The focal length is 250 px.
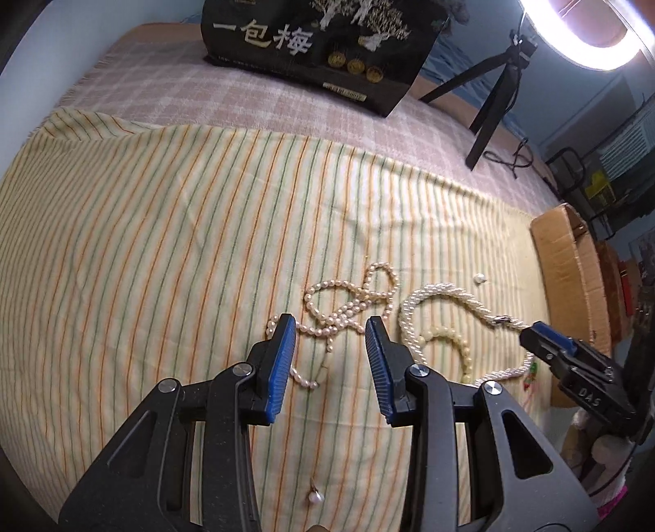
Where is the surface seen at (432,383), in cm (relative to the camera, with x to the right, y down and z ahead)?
(3.3, 4.0, 6.8)

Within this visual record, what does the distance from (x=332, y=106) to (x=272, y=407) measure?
249 millimetres

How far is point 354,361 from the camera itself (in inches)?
5.46

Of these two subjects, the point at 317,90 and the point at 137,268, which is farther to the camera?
the point at 317,90

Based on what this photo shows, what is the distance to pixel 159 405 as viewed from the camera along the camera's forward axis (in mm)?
53

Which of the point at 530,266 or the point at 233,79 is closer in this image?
the point at 233,79

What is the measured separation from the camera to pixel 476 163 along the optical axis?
0.887 feet

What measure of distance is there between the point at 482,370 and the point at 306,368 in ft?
0.478

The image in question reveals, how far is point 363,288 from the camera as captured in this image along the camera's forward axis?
0.157 metres

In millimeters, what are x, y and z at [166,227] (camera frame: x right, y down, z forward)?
(-97, -18, 128)

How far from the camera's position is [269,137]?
176 millimetres

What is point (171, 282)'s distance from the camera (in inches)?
4.72

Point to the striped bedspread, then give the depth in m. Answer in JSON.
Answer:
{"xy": [164, 246], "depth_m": 0.125}

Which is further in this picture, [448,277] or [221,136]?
[448,277]

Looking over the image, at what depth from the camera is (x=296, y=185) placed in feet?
0.550

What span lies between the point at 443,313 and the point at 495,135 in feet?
1.325

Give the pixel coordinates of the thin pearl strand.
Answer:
(348,303)

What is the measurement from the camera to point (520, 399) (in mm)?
166

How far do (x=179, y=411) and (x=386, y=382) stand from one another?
0.219 feet
